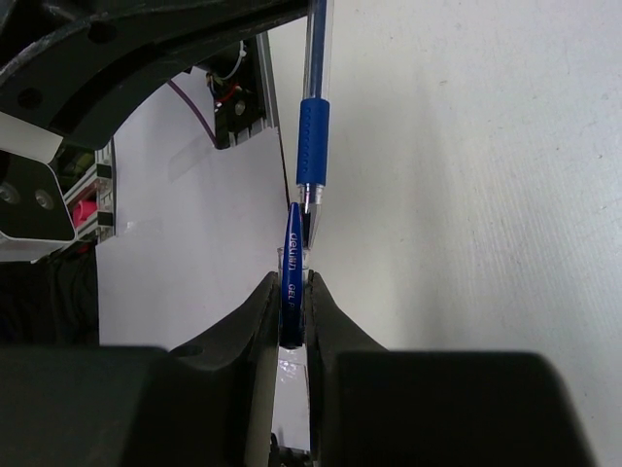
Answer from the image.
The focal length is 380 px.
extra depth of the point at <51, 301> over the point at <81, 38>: 79.9 cm
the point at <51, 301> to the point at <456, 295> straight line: 97.4 cm
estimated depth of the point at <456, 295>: 31.6 cm
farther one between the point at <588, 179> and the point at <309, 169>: The point at <588, 179>
